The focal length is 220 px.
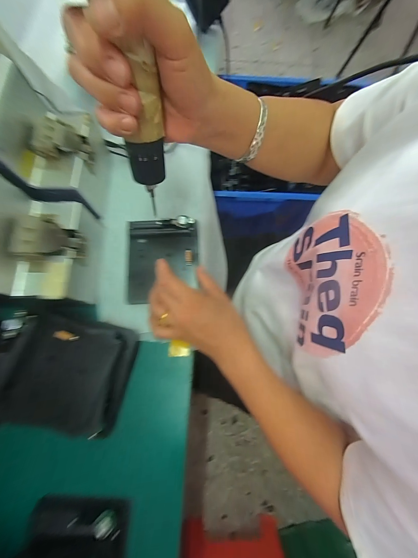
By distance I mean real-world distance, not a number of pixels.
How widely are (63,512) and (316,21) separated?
2.694m

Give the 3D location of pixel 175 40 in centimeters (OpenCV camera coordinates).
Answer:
(-2.1, -15.0, 13.8)

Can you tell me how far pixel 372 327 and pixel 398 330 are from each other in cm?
1.4

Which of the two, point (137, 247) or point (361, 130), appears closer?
point (361, 130)

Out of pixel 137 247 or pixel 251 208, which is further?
pixel 251 208

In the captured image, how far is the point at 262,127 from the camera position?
23.4 centimetres

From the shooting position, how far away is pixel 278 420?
251 millimetres

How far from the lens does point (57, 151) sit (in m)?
0.278

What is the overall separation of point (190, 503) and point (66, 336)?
3.215 ft

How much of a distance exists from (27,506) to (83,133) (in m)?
0.464

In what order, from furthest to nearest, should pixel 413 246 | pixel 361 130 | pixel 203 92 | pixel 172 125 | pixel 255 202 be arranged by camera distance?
pixel 255 202, pixel 361 130, pixel 172 125, pixel 203 92, pixel 413 246

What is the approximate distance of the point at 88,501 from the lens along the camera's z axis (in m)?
0.257

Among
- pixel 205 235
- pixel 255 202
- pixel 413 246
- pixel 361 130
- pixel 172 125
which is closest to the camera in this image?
pixel 413 246

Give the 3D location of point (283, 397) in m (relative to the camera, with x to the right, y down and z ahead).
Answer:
(0.089, 0.141, 0.261)

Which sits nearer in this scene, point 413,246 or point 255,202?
point 413,246

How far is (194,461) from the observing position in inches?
34.34

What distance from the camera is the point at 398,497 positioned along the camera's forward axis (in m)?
0.172

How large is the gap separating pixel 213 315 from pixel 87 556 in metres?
0.277

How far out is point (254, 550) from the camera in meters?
0.735

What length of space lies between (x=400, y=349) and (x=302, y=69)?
2.054m

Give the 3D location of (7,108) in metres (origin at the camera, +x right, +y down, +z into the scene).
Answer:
(-0.230, -0.194, 0.249)

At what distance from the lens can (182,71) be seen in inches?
6.02

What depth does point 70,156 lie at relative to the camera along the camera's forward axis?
283 mm
